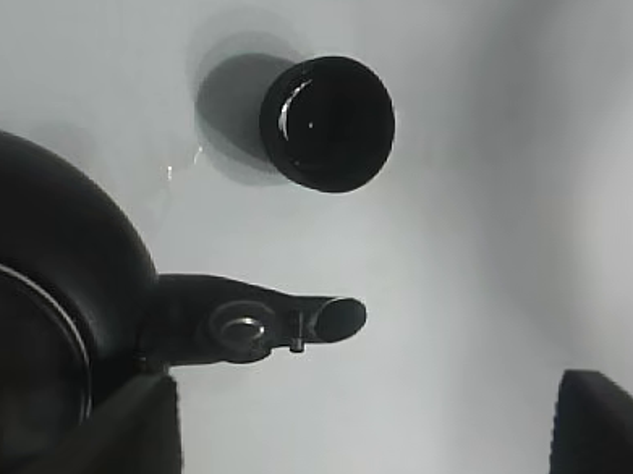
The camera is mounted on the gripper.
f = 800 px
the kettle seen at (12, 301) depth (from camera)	18 centimeters
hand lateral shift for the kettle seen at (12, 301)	left: 8 centimeters
